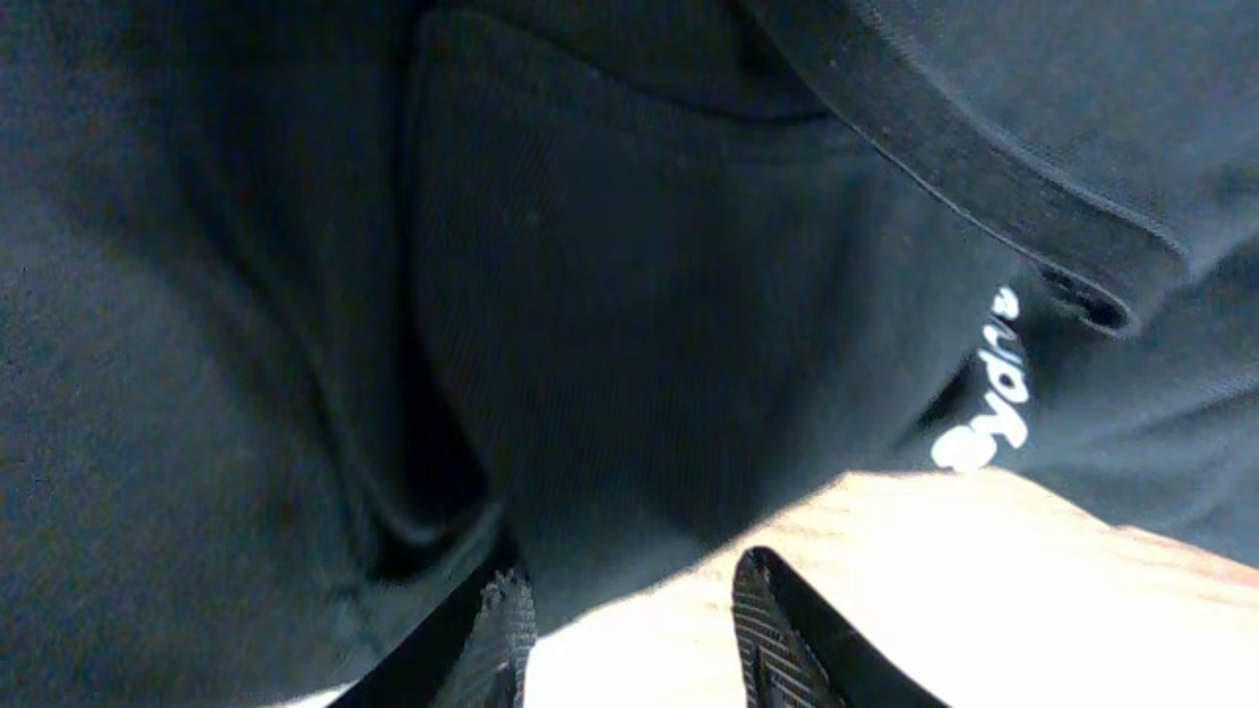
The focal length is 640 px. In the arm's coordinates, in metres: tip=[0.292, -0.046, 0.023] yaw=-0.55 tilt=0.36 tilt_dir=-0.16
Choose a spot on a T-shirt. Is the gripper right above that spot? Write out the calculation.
T-shirt: pixel (553, 272)
Spot straight below the gripper: (600, 530)
Gap right in the image ~ -0.005 m
Gap up in the image ~ 0.042 m
Image right, in the arm's axes = (cos(yaw), sin(yaw)) = (cos(-0.55), sin(-0.55)) = (0.853, -0.523)
Image up, in the arm's axes = (-sin(yaw), cos(yaw)) = (0.523, 0.853)
Move = gap right * image right + gap up * image up = -0.005 * (0.853, -0.523) + 0.042 * (0.523, 0.853) = (0.018, 0.038) m
New position = tip + move = (0.292, -0.046) + (0.018, 0.038) = (0.310, -0.008) m
Distance to move = sqrt(0.018**2 + 0.038**2) = 0.042 m
Lined up (within 0.02 m)? 0.042 >= 0.02, so no
